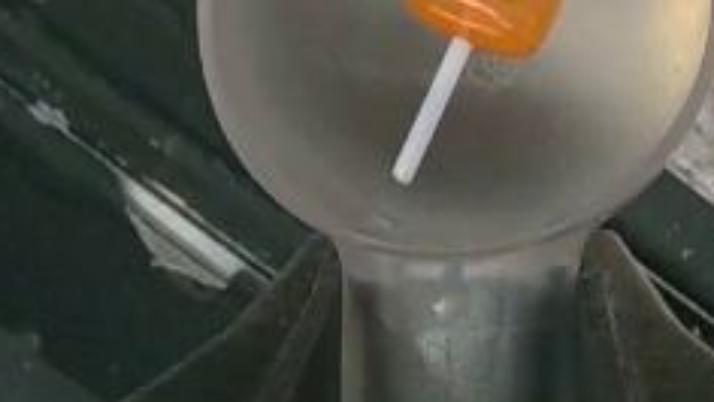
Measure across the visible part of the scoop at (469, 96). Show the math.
Physical size ≈ 5.2 cm
Opposite edges: (213, 96), (703, 96)
Size in pixels = 703 - 213 = 490 px
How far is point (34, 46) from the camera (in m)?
0.32
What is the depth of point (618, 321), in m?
0.11
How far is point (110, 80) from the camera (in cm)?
31.6
